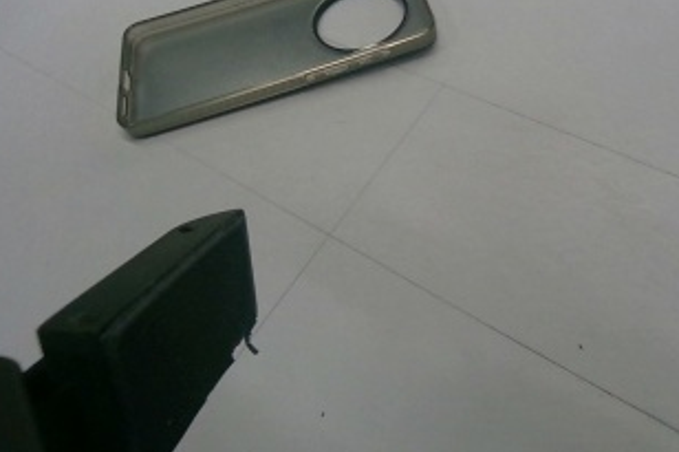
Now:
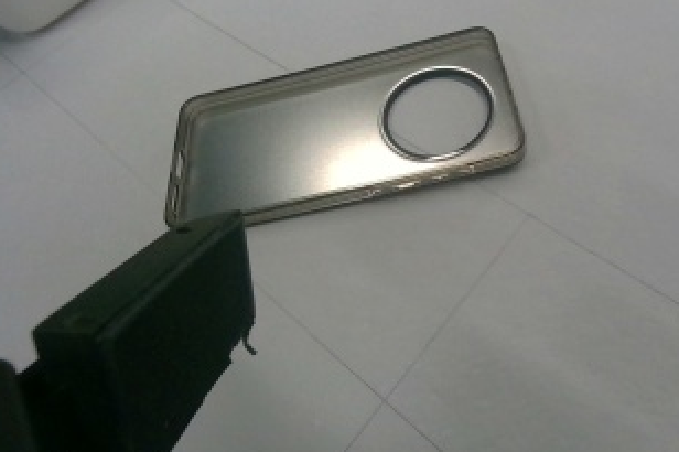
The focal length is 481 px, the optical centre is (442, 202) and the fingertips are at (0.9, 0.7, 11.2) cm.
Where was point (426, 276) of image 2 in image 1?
[358, 139]
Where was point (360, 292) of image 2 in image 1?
[302, 158]
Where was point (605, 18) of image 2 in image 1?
out of view
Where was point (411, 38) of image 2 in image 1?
out of view
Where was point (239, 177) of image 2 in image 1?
[185, 85]
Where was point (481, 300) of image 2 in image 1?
[407, 151]
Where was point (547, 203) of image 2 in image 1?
[458, 74]
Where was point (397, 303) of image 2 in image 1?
[335, 162]
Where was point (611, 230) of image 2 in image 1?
[513, 88]
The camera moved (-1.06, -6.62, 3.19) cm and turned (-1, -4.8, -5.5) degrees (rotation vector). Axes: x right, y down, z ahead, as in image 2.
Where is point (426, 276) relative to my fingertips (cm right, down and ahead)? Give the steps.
Same point in image 1: (358, 139)
Lens distortion: small
Corrected for the turn = (358, 139) rotated by (1, 4.8, 5.5) degrees = (406, 125)
Parallax in y = 125 − 276 = -151 px
Pixels from centre = 125 − 202 = -77 px
Depth = (focal length × move down − pixels from centre × move ahead) ÷ parallax = (481 × (-6.62) − (-77) × 3.19) ÷ (-151) = (-3184.22 − (-245.63)) ÷ (-151) = -2938.59 ÷ (-151) = 19.5 cm
Right of the camera = (x − centre x) × depth ÷ focal length = (426 − 442) × 19.5 ÷ 481 = -0.6 cm
Down from the camera = (y − centre y) × depth ÷ focal length = (276 − 202) × 19.5 ÷ 481 = 3.0 cm
From the fingertips = (right, down, depth) − fingertips = (-0.6, 3.0, 19.5) − (0.9, 0.7, 11.2) = (-1.5, 2.3, 8.3) cm
Between the fingers? no
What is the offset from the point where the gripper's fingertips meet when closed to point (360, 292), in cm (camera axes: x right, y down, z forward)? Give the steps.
Same point in image 1: (302, 158)
Lens distortion: small
Corrected for the turn = (302, 158) rotated by (1, 4.8, 5.5) degrees = (350, 139)
Parallax in y = 139 − 292 = -153 px
Pixels from centre = 139 − 202 = -63 px
Depth = (focal length × move down − pixels from centre × move ahead) ÷ parallax = (481 × (-6.62) − (-63) × 3.19) ÷ (-153) = (-3184.22 − (-200.97)) ÷ (-153) = -2983.25 ÷ (-153) = 19.5 cm
Right of the camera = (x − centre x) × depth ÷ focal length = (360 − 442) × 19.5 ÷ 481 = -3.3 cm
Down from the camera = (y − centre y) × depth ÷ focal length = (292 − 202) × 19.5 ÷ 481 = 3.6 cm
From the fingertips = (right, down, depth) − fingertips = (-3.3, 3.6, 19.5) − (0.9, 0.7, 11.2) = (-4.2, 2.9, 8.3) cm
Between the fingers? no
